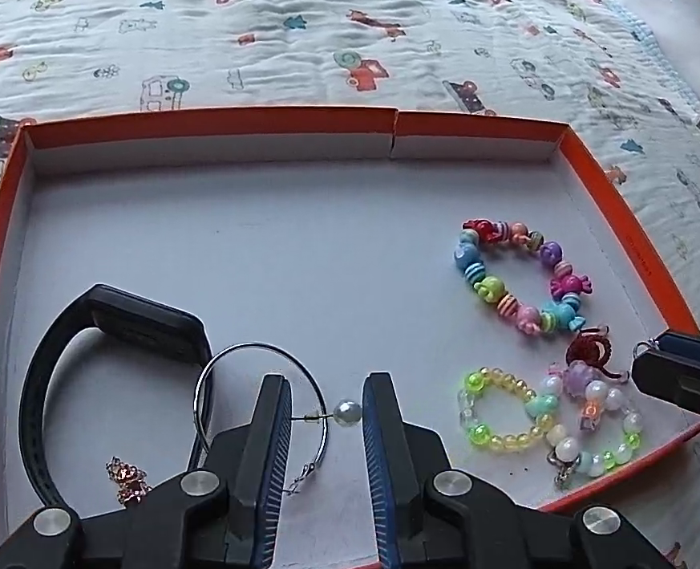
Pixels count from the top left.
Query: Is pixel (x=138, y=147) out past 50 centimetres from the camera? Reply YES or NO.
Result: NO
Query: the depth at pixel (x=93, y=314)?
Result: The depth is 15.3 centimetres.
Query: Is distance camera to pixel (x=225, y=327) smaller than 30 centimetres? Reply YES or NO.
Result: YES
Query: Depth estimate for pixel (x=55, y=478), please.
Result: That's 13.4 centimetres.
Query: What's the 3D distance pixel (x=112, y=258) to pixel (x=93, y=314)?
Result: Around 4.0 centimetres.
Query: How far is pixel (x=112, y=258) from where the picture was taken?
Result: I'd estimate 18.5 centimetres.
